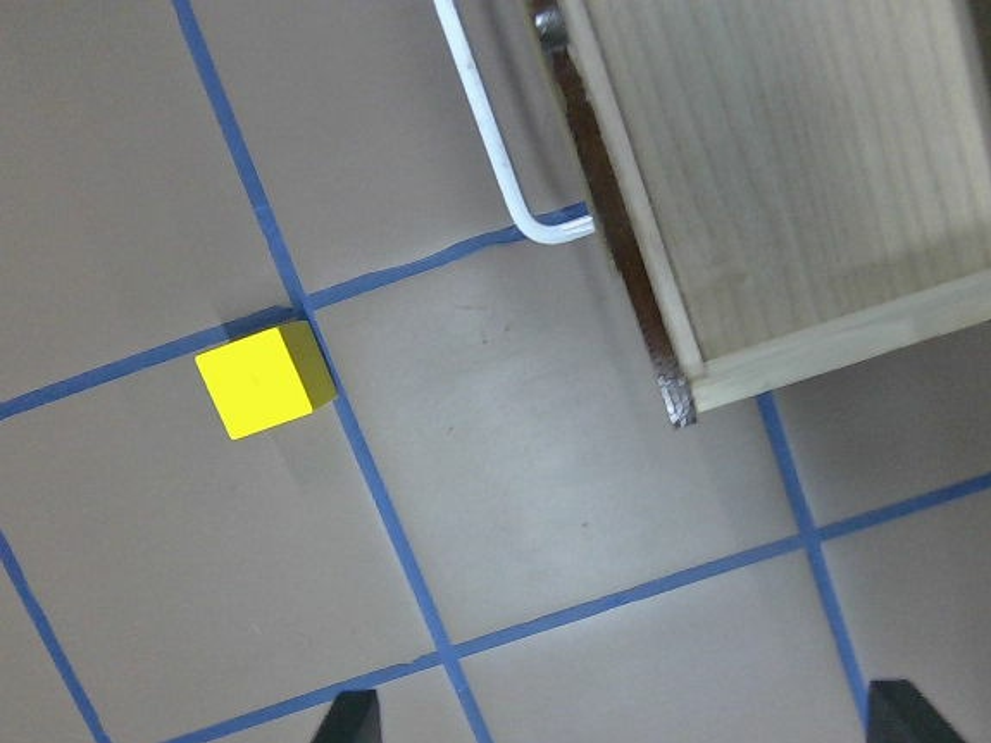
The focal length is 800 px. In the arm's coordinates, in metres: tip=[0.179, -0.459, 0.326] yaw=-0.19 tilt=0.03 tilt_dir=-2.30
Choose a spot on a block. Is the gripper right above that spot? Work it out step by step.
Block: at (266, 380)
Where the gripper would land: (589, 436)
Error right in the image ≈ -0.173 m
Error up in the image ≈ 0.042 m
Image right, in the arm's axes = (cos(yaw), sin(yaw)) = (cos(-0.19), sin(-0.19)) = (0.982, -0.189)
Image up, in the arm's axes = (-sin(yaw), cos(yaw)) = (0.189, 0.982)
Move = error right × image right + error up × image up = -0.173 × (0.982, -0.189) + 0.042 × (0.189, 0.982) = (-0.162, 0.074) m
Target = tip + move = (0.179, -0.459) + (-0.162, 0.074) = (0.017, -0.385) m
Length of the move = √((-0.162)² + 0.074²) = 0.178 m
Lined up (within 0.02 m)? 0.178 ≥ 0.02, so no
